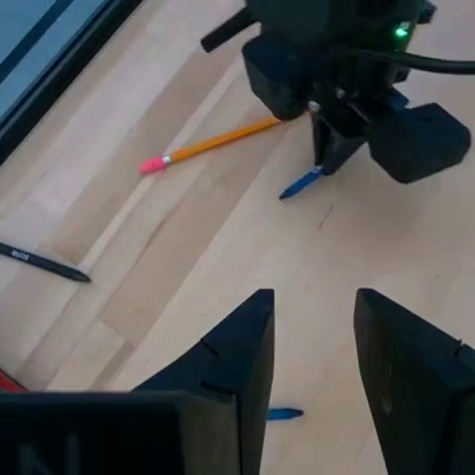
[request] Approach-axis distance from fingertips to the yellow pencil at (213, 141), please.
[reply] Approx. 317 millimeters.
[request] how far should the hand go to the side and up or down to be in front of the yellow pencil at (213, 141)
[reply] That's 71 millimeters left and 6 millimeters up.
[request] how far do the fingers have to go forward to get to the black pen at (25, 257)
[reply] 264 millimeters ahead.
[request] Which way is the black pen at (25, 257) from the gripper, left or right?
[reply] From what I can see, left.
